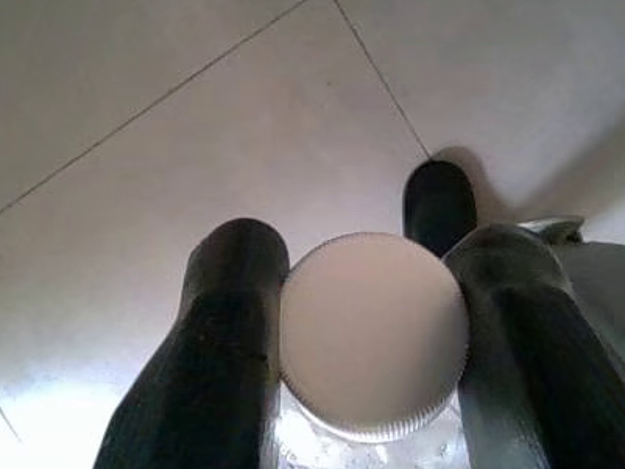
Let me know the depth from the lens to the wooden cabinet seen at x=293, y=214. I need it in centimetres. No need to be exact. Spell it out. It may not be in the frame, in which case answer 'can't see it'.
can't see it
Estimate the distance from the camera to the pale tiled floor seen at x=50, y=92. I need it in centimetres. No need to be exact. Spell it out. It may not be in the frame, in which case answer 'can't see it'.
Sixty-seven centimetres.
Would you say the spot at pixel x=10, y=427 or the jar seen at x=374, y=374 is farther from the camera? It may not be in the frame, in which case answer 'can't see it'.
The spot at pixel x=10, y=427.
